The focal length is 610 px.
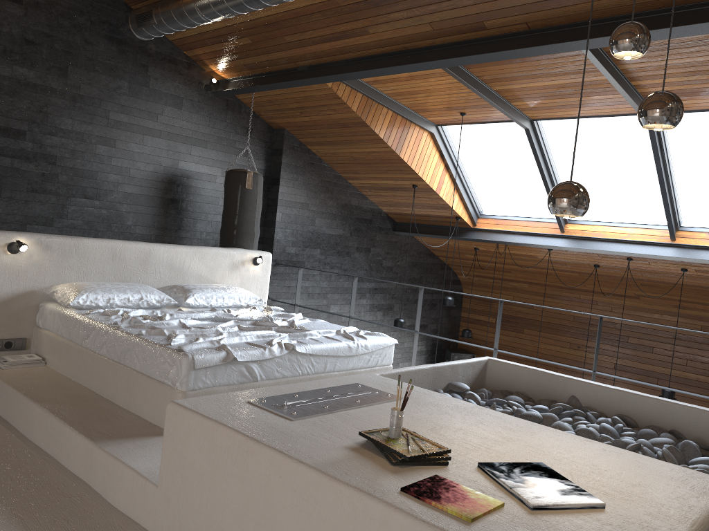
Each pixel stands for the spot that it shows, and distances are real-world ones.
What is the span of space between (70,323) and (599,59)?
4.47 m

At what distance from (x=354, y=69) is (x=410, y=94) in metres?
1.27

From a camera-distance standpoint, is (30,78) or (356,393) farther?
(30,78)

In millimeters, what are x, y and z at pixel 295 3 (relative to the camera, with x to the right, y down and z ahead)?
(-507, -2238, 5255)

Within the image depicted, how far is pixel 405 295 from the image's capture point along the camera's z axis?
1002 cm

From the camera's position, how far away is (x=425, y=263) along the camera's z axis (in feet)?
33.9

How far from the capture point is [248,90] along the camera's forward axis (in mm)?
6764

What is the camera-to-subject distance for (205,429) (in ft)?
7.76

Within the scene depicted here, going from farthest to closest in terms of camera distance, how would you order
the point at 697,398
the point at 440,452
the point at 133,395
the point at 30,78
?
the point at 697,398 > the point at 30,78 > the point at 133,395 > the point at 440,452

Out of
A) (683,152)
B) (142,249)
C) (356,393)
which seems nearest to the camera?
(356,393)

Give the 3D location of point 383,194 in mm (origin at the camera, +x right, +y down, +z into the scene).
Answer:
(418, -991, 8731)

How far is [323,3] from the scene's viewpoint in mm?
5125

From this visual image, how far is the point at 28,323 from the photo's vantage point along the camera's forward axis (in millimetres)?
4482

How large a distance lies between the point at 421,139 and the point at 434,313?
12.9ft

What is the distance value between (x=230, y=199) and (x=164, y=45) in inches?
71.2

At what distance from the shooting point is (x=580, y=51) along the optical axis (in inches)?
198

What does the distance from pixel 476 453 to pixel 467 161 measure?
248 inches

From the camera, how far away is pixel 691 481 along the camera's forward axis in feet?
7.31

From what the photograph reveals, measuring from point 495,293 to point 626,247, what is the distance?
3.68 m

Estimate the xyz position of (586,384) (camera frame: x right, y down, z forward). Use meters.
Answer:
(1.47, 0.77, 3.91)

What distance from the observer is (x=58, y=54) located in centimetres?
582

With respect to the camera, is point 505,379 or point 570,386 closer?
point 570,386

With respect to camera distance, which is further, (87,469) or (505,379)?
(505,379)
